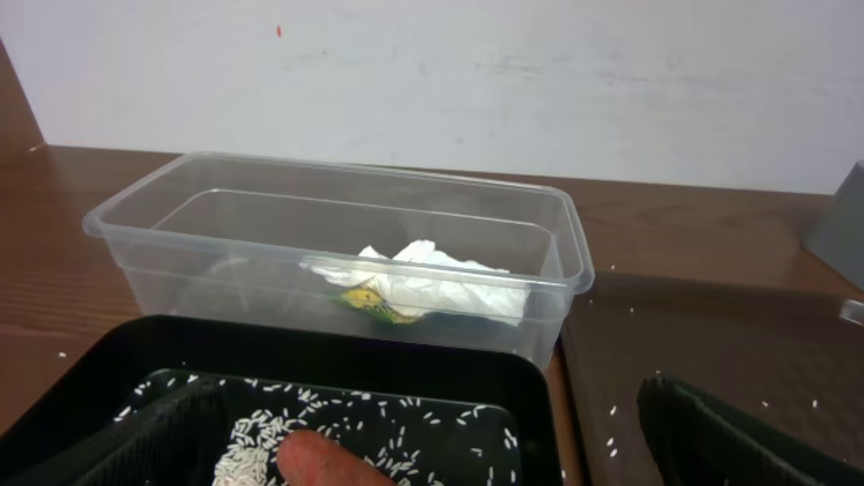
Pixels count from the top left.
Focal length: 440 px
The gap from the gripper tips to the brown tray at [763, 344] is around 37.1 centimeters.
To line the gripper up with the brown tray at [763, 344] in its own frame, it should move 26.5 centimeters to the right and 15.6 centimeters down.
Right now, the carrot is 15.1 centimeters from the gripper tips.
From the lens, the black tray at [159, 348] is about 28.8 centimeters away.
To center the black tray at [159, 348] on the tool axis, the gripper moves 18.2 centimeters to the left and 11.7 centimeters down.
